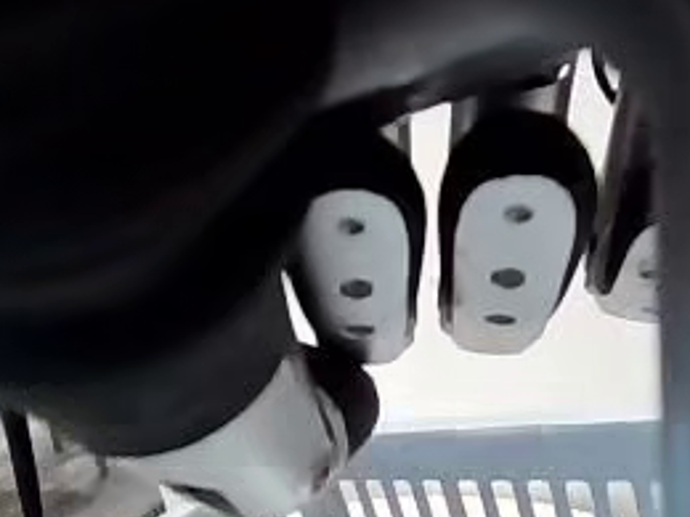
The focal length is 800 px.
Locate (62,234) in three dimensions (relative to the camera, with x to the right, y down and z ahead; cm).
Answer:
(-2.1, -0.2, 6.0)

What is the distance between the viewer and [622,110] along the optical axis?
8.1cm

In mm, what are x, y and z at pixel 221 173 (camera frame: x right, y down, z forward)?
(-9, -6, 60)

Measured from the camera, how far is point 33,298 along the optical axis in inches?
2.52

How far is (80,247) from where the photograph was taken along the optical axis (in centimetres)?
6.1

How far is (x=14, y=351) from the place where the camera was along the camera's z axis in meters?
0.067

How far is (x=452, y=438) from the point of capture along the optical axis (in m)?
0.268

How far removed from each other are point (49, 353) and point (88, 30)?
27 mm

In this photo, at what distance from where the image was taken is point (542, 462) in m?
0.250

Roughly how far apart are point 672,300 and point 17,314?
0.163 feet

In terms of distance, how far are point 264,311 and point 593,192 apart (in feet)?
0.125

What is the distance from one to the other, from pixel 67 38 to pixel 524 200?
0.162 feet

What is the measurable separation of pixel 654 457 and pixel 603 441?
1.5 cm

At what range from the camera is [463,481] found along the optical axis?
0.262 metres

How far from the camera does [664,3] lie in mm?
54

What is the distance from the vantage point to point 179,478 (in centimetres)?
9.5

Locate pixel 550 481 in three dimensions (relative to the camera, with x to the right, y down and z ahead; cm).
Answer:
(6.7, 7.2, 25.1)

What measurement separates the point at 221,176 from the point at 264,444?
4.4cm
